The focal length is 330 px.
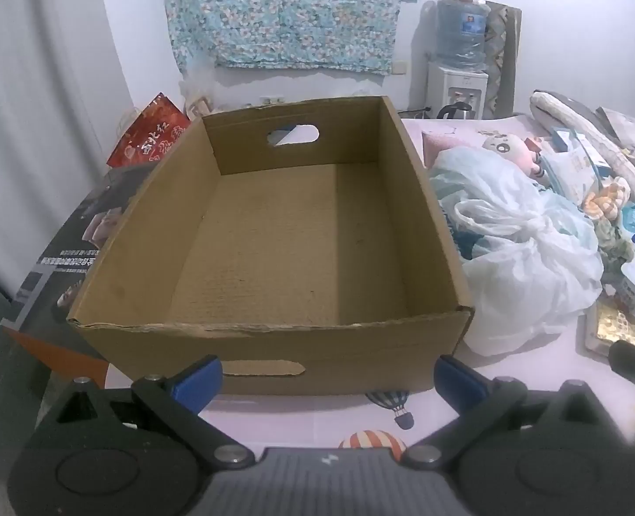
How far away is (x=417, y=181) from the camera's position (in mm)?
264

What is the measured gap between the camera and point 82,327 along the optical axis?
0.187 metres

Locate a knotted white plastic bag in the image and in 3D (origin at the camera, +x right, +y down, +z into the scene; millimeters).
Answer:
[527,263], at (172, 2, 225)

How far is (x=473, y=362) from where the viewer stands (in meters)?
0.263

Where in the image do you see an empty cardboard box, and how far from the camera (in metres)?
(282, 246), 0.383 metres

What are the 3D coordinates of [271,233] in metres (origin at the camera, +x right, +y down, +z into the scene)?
(-0.057, -0.031, 0.400)

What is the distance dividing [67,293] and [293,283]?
424 millimetres

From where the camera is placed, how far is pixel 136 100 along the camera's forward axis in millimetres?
1223

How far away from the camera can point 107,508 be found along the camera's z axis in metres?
0.034

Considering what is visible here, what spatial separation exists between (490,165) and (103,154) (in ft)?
5.603

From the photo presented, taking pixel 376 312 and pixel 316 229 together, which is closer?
pixel 376 312

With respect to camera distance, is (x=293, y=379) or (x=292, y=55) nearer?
(x=293, y=379)

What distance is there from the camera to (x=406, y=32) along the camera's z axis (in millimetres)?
1435

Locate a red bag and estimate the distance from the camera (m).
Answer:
[150,132], 1.286 m

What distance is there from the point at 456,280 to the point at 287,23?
1817mm

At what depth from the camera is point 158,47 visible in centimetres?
133.9

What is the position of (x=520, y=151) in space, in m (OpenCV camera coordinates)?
(0.291, -0.160, 0.382)

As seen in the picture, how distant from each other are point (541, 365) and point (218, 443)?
1.027 feet

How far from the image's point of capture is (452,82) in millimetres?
1398

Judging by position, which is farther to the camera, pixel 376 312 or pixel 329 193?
pixel 329 193
